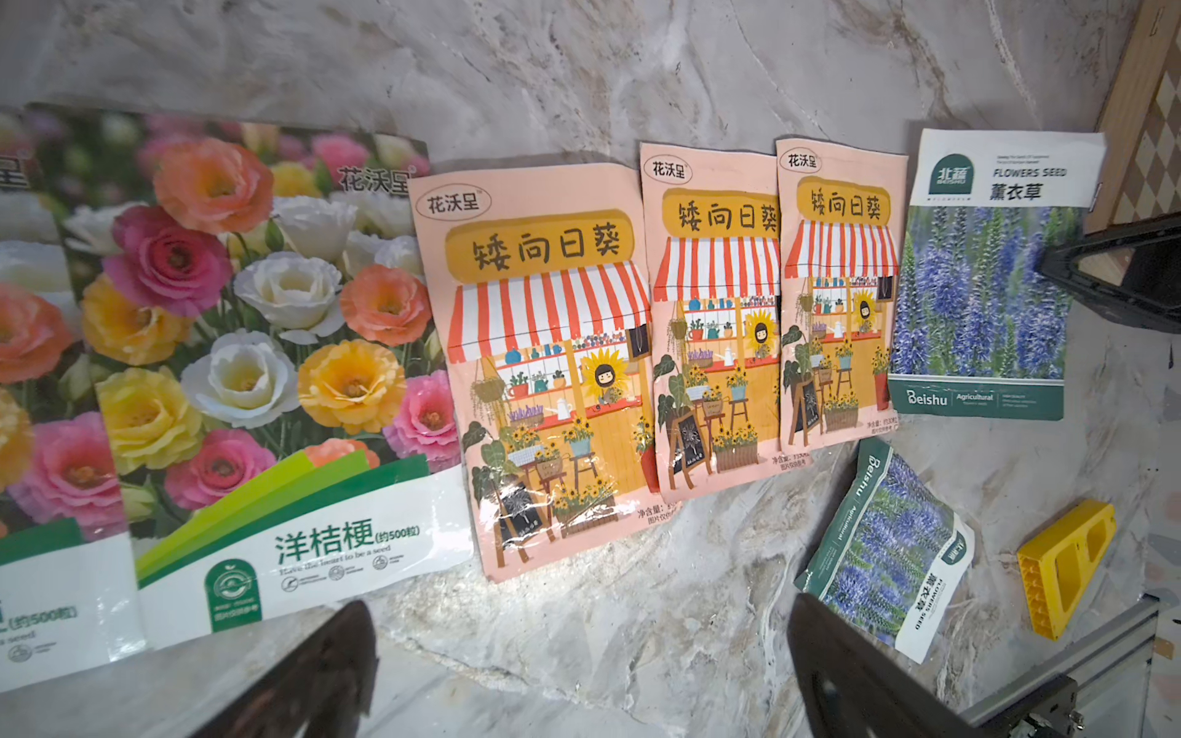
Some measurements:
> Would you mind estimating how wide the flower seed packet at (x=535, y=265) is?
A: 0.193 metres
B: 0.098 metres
B: 0.098 metres
